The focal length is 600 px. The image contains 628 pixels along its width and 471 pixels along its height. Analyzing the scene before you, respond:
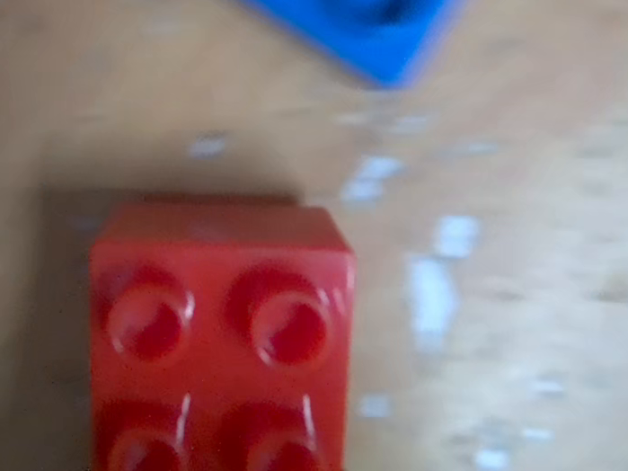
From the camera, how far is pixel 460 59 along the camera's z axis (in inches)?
3.70

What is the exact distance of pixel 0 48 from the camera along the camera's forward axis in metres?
0.085

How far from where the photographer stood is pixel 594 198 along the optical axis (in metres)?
0.101

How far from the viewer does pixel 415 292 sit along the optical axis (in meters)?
0.101

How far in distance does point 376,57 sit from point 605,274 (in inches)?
2.07

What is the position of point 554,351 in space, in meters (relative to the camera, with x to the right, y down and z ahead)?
(0.036, 0.016, 0.105)

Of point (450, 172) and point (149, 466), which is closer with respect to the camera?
point (149, 466)

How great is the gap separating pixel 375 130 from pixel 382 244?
0.65 inches

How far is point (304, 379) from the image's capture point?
0.246 ft

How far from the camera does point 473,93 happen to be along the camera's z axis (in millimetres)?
95

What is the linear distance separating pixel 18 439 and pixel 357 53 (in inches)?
3.15

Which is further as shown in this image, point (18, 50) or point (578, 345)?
point (578, 345)

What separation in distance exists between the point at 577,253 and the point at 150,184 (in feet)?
0.217

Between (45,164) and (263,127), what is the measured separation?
35 mm

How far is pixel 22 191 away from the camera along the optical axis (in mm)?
90

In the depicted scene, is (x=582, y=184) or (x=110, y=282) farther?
(x=582, y=184)

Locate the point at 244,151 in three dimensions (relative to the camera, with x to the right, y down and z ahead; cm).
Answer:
(-1.1, -1.2, 9.3)

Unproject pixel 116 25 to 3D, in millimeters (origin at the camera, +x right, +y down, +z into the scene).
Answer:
(-30, -30, 86)

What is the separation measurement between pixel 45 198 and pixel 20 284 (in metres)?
0.014

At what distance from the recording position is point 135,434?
0.070m

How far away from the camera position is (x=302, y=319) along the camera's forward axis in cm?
7.3
